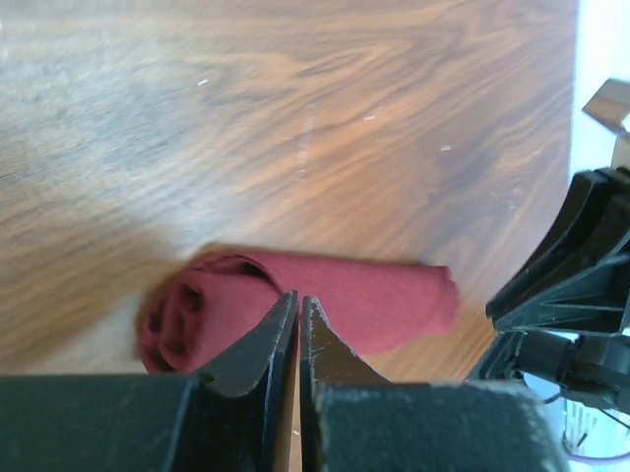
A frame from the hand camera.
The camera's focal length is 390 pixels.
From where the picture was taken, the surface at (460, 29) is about 314 millimeters away.
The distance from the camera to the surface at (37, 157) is 138 millimeters.
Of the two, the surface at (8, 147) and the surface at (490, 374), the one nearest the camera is the surface at (8, 147).
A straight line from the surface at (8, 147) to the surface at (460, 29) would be 322 millimeters long.
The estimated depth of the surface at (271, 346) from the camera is 93 millimeters.
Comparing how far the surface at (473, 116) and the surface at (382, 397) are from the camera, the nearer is the surface at (382, 397).
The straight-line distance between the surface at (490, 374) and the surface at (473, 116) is 326 millimeters.
